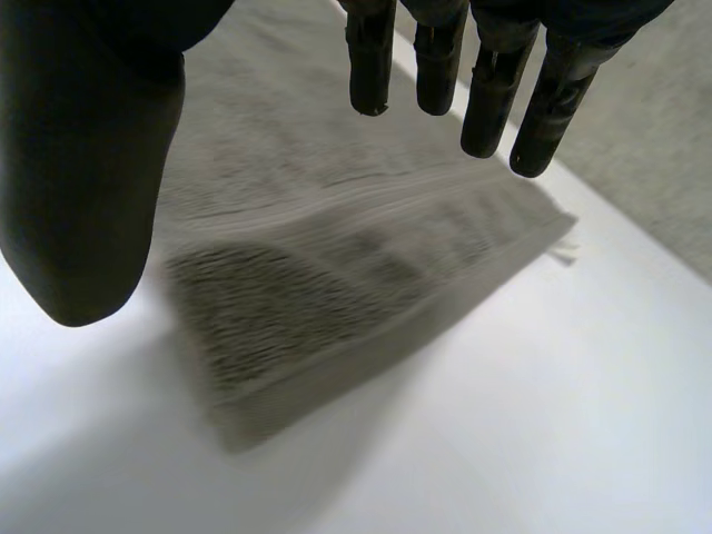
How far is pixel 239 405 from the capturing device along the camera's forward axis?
15.5 cm

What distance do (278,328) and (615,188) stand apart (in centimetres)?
57.7

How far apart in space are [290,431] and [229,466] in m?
0.025

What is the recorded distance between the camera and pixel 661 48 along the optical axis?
20.49 inches

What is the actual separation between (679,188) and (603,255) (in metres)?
0.233

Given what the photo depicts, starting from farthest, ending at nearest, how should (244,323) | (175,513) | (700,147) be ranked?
(700,147) > (244,323) > (175,513)

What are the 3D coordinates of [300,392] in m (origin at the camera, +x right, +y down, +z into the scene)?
(-0.020, 0.050, 0.169)

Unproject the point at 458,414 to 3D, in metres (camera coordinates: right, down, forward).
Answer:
(0.048, 0.068, 0.196)

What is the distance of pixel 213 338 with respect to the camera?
0.167m

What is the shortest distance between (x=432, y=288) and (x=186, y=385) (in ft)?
0.472

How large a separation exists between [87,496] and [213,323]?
2.71 inches

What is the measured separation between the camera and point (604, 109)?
1.875ft

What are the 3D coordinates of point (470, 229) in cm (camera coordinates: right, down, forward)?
(8.4, -2.4, 31.3)

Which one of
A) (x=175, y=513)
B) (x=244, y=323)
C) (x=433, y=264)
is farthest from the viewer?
(x=433, y=264)

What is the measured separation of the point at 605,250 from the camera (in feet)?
1.412

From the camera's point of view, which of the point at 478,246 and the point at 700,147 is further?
the point at 700,147

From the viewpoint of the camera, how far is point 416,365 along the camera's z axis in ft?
0.668

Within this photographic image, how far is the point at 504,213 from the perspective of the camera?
0.360 metres

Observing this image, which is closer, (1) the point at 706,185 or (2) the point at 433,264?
(2) the point at 433,264

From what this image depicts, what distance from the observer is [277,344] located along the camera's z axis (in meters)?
0.179

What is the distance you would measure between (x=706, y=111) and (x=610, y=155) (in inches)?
4.20

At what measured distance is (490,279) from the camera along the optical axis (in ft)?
0.926
